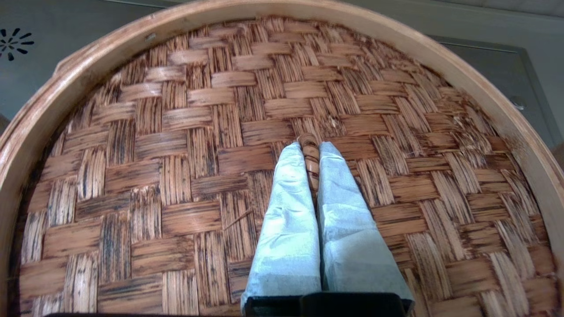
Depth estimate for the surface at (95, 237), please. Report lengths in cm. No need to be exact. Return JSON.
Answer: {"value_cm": 12}
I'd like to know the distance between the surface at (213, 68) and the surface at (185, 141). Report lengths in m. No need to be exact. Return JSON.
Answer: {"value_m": 0.05}
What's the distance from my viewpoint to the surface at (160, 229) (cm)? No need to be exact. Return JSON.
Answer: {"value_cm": 12}
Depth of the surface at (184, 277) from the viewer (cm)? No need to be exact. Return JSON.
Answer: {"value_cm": 12}
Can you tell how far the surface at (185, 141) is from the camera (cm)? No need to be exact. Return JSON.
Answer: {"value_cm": 14}
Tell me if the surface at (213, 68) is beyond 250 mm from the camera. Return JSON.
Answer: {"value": false}
